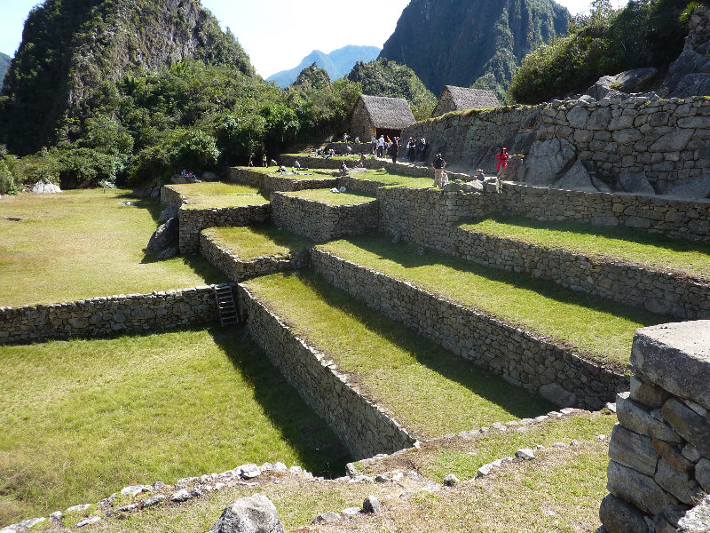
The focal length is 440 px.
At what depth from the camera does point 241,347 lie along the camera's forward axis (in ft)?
43.4

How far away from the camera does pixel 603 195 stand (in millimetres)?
11188

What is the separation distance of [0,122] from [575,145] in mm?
75885

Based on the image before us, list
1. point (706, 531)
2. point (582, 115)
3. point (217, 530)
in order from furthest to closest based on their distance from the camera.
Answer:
1. point (582, 115)
2. point (217, 530)
3. point (706, 531)

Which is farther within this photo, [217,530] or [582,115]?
[582,115]

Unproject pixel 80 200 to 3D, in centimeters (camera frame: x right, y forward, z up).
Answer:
(-1887, 2997, 454)

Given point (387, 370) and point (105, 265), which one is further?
point (105, 265)

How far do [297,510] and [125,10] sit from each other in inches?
3349

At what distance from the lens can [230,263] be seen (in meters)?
15.5

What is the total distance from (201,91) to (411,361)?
54.7m

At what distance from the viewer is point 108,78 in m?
62.7

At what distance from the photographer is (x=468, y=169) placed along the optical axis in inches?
736

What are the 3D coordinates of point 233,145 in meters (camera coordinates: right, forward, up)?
(-8.96, 32.28, 8.96)

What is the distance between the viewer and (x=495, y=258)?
11.6m

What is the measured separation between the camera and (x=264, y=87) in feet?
192

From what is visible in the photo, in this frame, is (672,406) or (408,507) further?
(408,507)

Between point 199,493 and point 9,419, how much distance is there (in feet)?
21.7

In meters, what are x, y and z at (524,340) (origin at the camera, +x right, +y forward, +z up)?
(3.17, 8.12, -1.38)

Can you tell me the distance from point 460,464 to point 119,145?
159 feet

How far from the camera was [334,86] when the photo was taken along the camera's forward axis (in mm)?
38844

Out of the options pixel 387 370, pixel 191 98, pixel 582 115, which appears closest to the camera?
pixel 387 370

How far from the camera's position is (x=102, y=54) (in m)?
63.7

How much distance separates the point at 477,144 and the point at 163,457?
54.1ft
